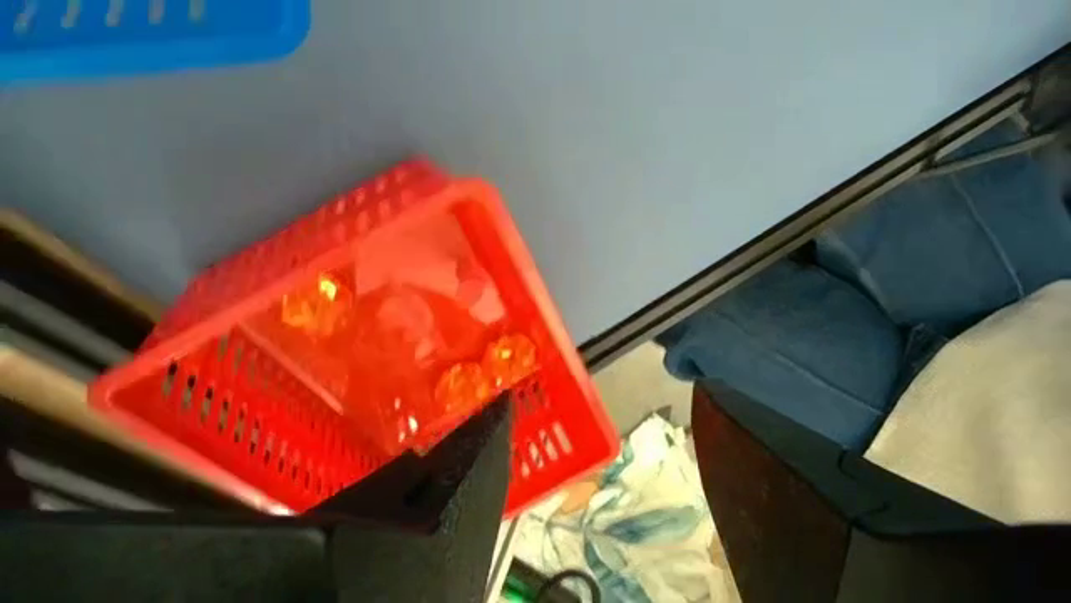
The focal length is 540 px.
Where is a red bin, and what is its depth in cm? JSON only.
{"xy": [350, 369], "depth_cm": 22.3}
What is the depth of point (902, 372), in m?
0.589
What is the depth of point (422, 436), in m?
0.260
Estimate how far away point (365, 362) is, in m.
0.224
